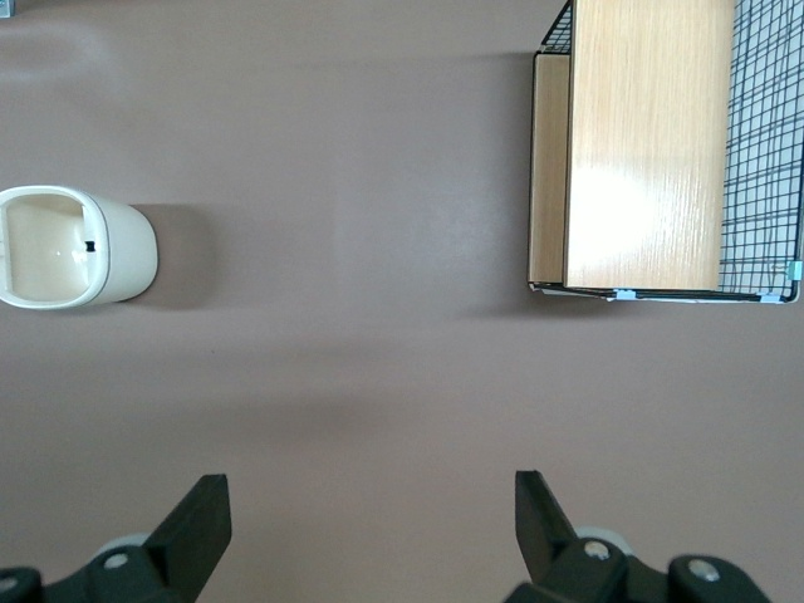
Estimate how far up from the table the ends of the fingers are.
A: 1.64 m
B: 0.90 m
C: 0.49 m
C
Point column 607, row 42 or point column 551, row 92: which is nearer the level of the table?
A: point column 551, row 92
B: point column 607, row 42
A
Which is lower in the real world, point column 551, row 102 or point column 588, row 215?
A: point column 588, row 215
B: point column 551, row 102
B
